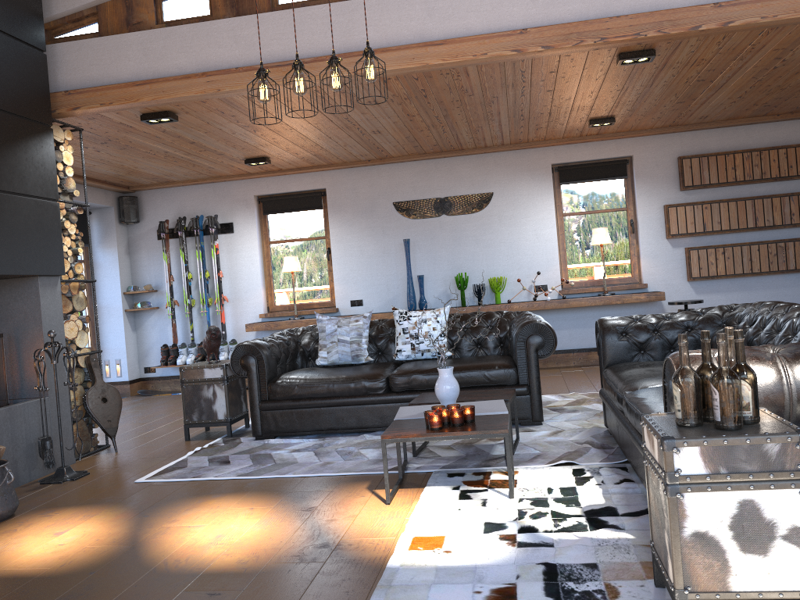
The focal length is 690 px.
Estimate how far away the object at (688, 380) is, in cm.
215.5
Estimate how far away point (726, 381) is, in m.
2.03
